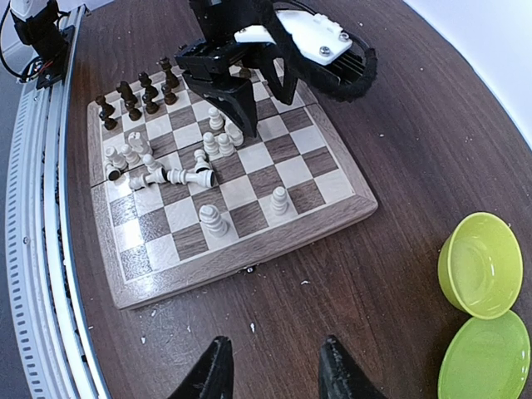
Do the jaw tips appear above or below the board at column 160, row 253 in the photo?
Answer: Below.
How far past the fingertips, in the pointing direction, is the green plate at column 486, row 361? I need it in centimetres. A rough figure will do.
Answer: 7 centimetres.
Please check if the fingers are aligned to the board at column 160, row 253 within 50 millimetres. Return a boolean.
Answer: False
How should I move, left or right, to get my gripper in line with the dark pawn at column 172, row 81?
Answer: Left.
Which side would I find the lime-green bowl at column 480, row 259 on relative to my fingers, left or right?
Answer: Right.
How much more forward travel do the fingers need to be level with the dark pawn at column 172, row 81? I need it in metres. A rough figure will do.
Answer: 0.30 metres.
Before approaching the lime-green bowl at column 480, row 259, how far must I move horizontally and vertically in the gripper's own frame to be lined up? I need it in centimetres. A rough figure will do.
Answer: 25 centimetres to the right and 9 centimetres down.
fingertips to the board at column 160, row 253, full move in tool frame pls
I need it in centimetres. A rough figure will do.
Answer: 11 centimetres to the left, 7 centimetres down and 15 centimetres forward.
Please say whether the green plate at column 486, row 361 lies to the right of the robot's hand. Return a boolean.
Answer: True
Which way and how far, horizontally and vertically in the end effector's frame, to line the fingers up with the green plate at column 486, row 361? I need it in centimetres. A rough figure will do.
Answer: 26 centimetres to the right and 18 centimetres down.
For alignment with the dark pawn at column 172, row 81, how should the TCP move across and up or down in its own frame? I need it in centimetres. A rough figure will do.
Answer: 13 centimetres to the left and 9 centimetres up.
